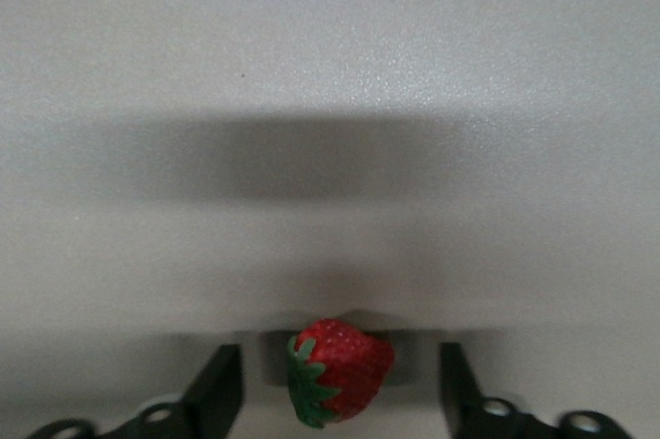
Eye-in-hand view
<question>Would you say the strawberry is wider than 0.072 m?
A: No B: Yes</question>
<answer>A</answer>
